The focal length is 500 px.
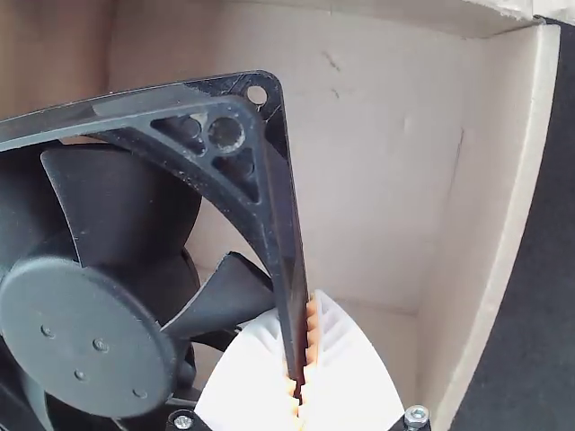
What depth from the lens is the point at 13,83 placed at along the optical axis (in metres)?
0.138

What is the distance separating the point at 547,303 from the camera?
0.665 ft

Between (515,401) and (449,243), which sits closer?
(449,243)

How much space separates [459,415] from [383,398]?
0.155 m

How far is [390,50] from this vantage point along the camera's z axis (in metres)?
0.187

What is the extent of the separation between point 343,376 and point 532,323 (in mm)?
140

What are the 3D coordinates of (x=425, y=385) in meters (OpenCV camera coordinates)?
(0.045, 0.055, 0.158)

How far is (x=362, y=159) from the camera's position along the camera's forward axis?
0.667ft

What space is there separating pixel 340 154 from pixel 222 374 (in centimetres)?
11.9

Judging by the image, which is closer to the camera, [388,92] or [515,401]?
[388,92]

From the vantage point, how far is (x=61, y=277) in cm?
10.3

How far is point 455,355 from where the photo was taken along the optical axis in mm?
129

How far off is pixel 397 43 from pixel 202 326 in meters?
0.136

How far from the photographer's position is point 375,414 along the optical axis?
0.330ft

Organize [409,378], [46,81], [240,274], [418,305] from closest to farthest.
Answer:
[240,274] < [46,81] < [409,378] < [418,305]

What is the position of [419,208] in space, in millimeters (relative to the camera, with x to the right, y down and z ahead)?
(53, -7, 204)

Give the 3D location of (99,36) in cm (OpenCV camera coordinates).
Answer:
(-8.8, -8.6, 19.2)

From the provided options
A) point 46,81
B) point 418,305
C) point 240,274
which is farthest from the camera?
point 418,305

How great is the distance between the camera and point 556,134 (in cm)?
18.1

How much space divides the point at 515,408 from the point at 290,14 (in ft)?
0.731

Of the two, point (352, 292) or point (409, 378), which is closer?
point (409, 378)

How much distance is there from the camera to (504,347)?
0.214 m

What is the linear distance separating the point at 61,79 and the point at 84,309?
11.1 centimetres
